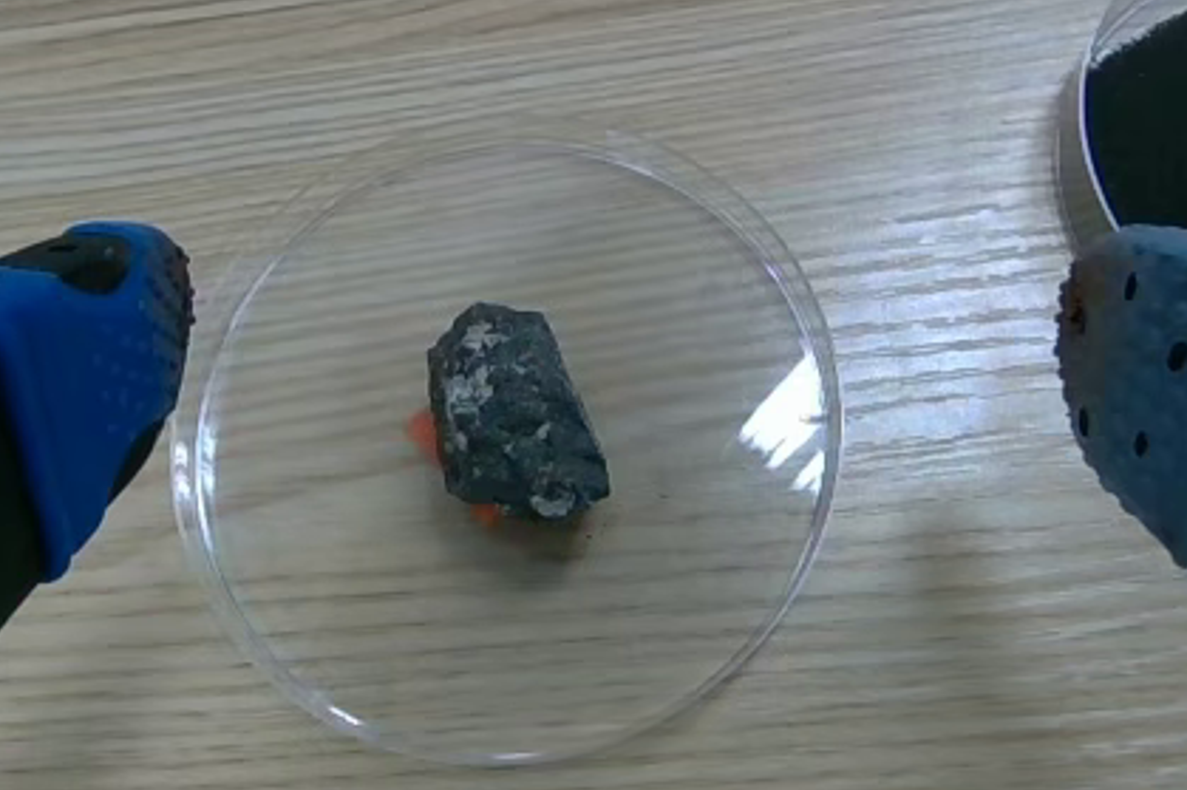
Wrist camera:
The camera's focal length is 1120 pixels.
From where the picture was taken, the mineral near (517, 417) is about 141 millimeters away.
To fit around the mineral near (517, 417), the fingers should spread 20 millimeters.
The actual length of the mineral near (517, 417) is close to 30 millimeters.
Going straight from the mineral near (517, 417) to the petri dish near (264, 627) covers 46 millimeters.
